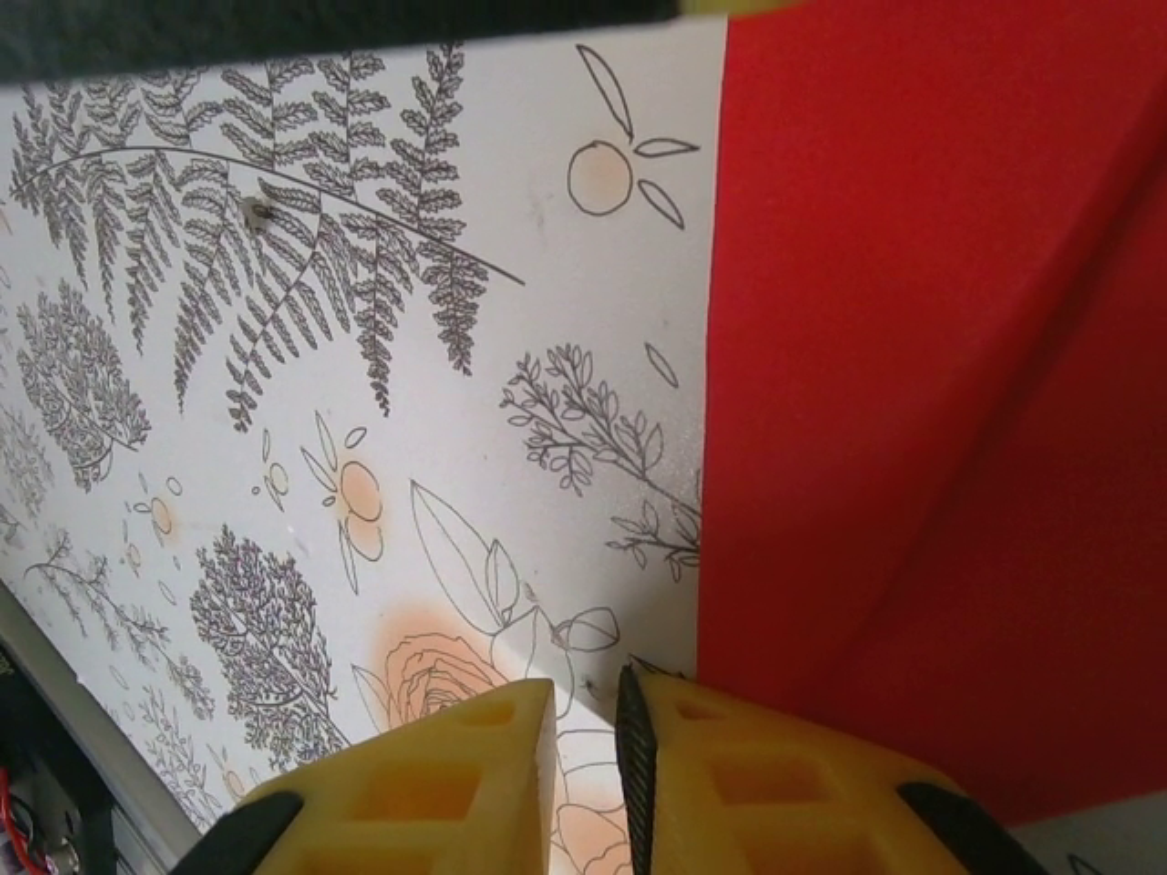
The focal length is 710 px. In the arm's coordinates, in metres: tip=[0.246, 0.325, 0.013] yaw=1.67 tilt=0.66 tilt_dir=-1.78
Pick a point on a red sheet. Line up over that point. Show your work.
Red sheet: at (934, 163)
Where the gripper would land: (611, 696)
Gap right in the picture ≈ 0.034 m
Gap up in the picture ≈ 0.064 m
Picture right, in the arm's axes = (cos(yaw), sin(yaw)) = (cos(1.67), sin(1.67)) = (-0.099, 0.995)
Picture up, in the arm's axes = (-sin(yaw), cos(yaw)) = (-0.995, -0.099)
Move = gap right × picture right + gap up × picture up = 0.034 × (-0.099, 0.995) + 0.064 × (-0.995, -0.099) = (-0.067, 0.027) m
Goal = tip + move = (0.246, 0.325) + (-0.067, 0.027) = (0.179, 0.352) m
Length of the move = √((-0.067)² + 0.027²) = 0.072 m
Already lined up (within 0.02 m)? 0.072 ≥ 0.02, so no
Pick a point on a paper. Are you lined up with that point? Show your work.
Paper: at (354, 318)
Where the gripper would land: (611, 696)
Gap right in the picture ≈ -0.045 m
Gap up in the picture ≈ 0.049 m
Picture right, in the arm's axes = (cos(yaw), sin(yaw)) = (cos(1.67), sin(1.67)) = (-0.099, 0.995)
Picture up, in the arm's axes = (-sin(yaw), cos(yaw)) = (-0.995, -0.099)
Move = gap right × picture right + gap up × picture up = -0.045 × (-0.099, 0.995) + 0.049 × (-0.995, -0.099) = (-0.044, -0.050) m
Goal = tip + move = (0.246, 0.325) + (-0.044, -0.050) = (0.202, 0.275) m
Length of the move = √((-0.044)² + (-0.050)²) = 0.067 m
Lined up (within 0.02 m)? 0.067 ≥ 0.02, so no
